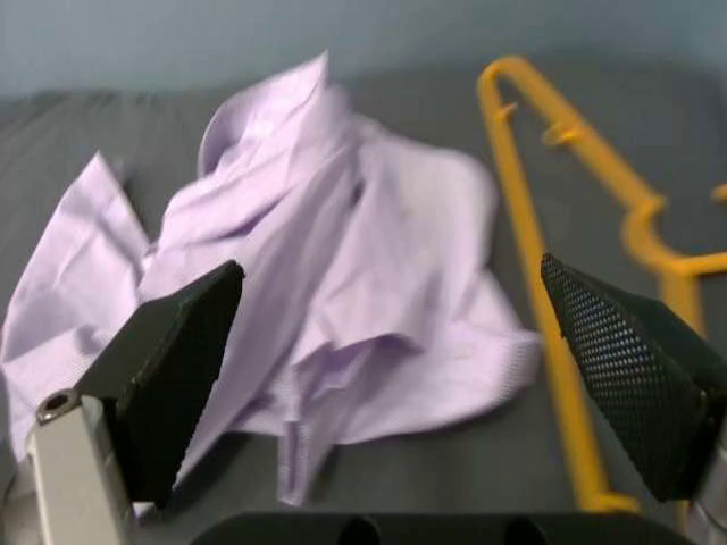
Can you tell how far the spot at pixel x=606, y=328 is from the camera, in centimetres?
9.5 centimetres
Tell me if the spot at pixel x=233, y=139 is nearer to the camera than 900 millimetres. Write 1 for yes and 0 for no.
1
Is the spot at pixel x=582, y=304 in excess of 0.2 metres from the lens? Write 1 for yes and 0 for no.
0
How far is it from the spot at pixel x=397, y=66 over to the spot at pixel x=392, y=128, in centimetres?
12.0 centimetres
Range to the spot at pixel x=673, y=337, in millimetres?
81 millimetres
